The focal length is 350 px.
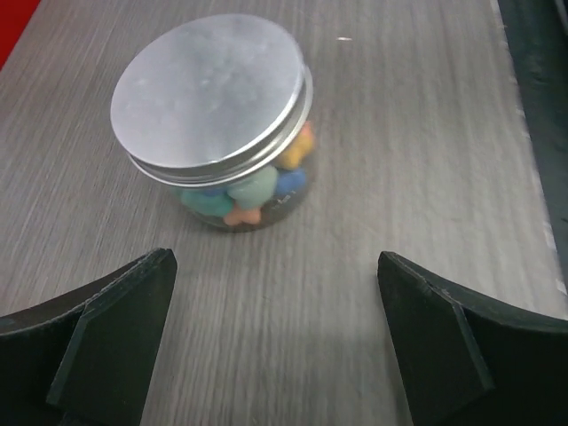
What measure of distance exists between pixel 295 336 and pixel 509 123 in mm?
156

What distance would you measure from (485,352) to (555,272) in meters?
0.103

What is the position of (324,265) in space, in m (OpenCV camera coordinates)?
(0.019, 0.024, 0.166)

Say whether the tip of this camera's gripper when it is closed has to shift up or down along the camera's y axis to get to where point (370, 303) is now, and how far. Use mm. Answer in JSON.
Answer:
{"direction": "down", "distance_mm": 21}

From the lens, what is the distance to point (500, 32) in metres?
0.212

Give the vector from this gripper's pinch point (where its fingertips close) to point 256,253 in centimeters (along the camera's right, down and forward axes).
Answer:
(-1.1, 0.1, 2.5)

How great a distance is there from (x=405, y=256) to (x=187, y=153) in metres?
0.106

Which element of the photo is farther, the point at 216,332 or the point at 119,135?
the point at 216,332

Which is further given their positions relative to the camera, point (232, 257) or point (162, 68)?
point (232, 257)

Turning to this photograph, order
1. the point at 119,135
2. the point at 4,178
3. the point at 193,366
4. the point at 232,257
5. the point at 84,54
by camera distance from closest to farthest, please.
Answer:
the point at 119,135 → the point at 193,366 → the point at 232,257 → the point at 4,178 → the point at 84,54

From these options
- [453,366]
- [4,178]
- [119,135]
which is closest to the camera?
[453,366]

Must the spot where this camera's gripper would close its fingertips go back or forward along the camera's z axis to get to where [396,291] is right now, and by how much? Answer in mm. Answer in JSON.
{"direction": "back", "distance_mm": 21}

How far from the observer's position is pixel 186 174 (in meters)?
0.126

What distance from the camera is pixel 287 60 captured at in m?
0.134

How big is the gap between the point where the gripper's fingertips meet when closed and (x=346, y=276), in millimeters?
36

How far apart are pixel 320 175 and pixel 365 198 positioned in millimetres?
27

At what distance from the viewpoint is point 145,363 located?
0.383 feet

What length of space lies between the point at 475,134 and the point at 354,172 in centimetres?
6.7

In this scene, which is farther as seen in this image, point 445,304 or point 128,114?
point 128,114

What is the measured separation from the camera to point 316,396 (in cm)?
14.2

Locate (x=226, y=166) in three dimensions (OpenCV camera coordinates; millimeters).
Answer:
(-21, -17, 125)

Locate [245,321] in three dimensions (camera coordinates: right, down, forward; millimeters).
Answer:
(-18, 49, 160)

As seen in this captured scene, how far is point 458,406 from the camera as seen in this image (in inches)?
3.34

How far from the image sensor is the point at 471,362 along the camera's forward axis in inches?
3.09

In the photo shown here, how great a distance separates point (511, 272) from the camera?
15.0 centimetres

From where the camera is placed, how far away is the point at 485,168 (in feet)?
0.571

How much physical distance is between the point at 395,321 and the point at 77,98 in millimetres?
261
